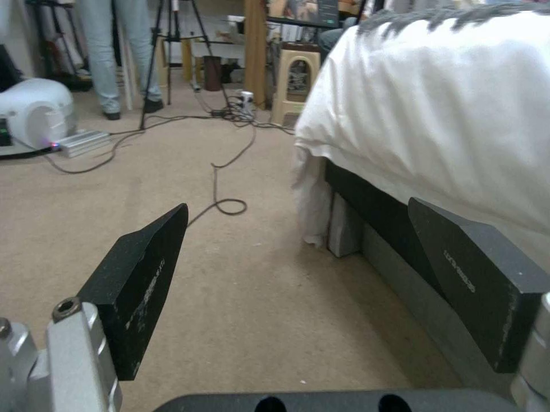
Checking: how far is the bed at (436, 115) from my camera right now (centimetres)? A rough figure will do. Format: JSON
=> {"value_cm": 44}
Give me the difference in range between the surface at (181, 373) and the surface at (467, 208), the first being farther. Measure in centimetres. A rough figure will do. Format: JSON
=> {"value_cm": 19}
Distance, the bed at (436, 115) to the surface at (397, 22) (centimetres)? A rough figure will do. Format: JSON
=> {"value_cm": 20}
Tell me how far into the scene the surface at (397, 22) sits, measured from the camera. Measure in centimetres. A rough figure will do. Format: JSON
=> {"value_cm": 55}
How far off is the surface at (311, 48) from whoever took this picture (centimetres)? A rough figure will do. Format: JSON
=> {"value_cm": 202}
